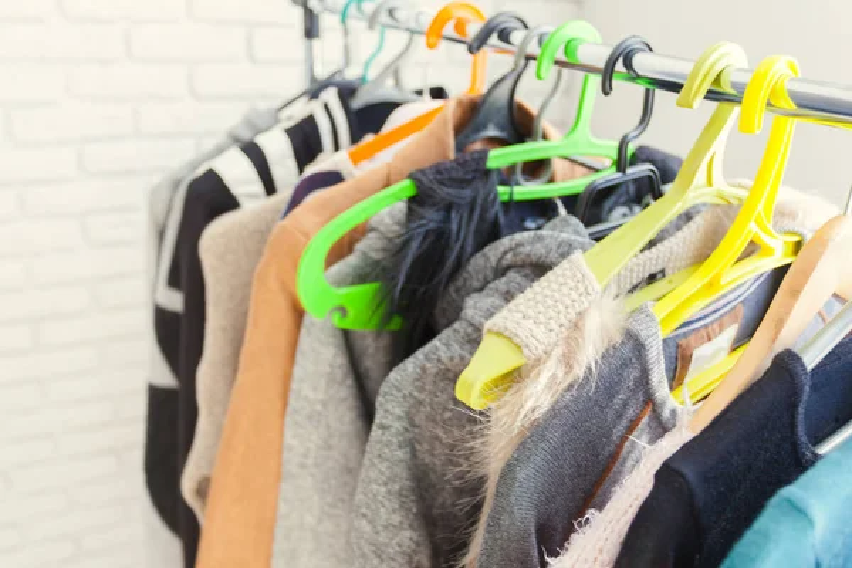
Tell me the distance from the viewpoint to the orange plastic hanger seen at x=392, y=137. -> 39.4 inches
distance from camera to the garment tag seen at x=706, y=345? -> 31.2 inches
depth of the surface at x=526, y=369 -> 27.8 inches
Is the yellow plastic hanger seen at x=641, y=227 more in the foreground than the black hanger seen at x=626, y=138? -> yes
